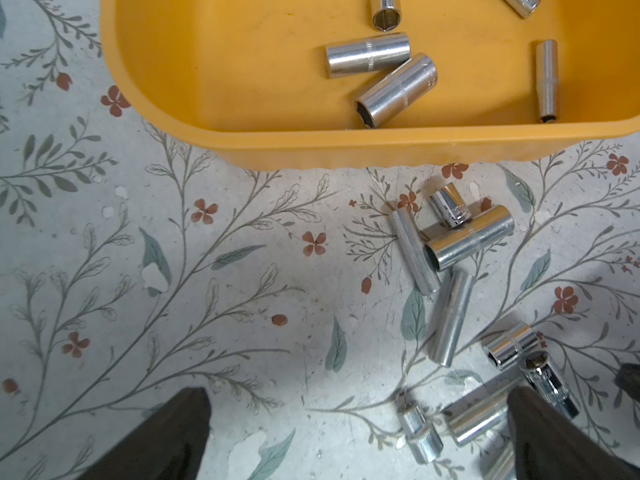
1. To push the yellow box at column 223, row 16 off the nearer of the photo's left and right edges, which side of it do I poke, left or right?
right
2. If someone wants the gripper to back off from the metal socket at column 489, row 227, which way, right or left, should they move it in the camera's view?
left
